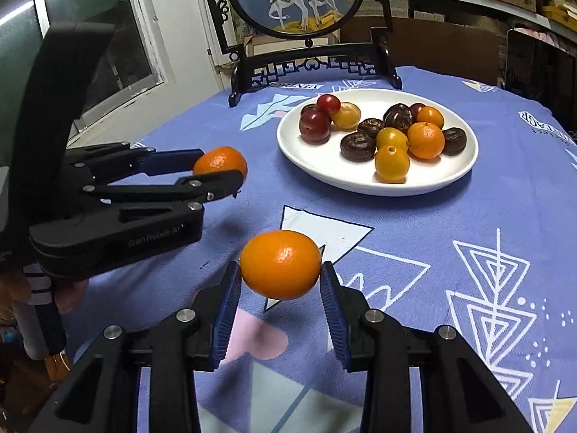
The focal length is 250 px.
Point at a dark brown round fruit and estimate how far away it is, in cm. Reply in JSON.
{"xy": [357, 146], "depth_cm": 26.4}
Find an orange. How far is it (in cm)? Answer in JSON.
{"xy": [280, 262], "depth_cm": 10.8}
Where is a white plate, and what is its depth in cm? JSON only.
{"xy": [323, 161], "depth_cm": 28.6}
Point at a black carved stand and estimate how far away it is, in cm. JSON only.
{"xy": [360, 57], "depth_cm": 49.8}
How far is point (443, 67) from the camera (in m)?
0.862
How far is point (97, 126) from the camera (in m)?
0.985
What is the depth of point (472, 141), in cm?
22.6
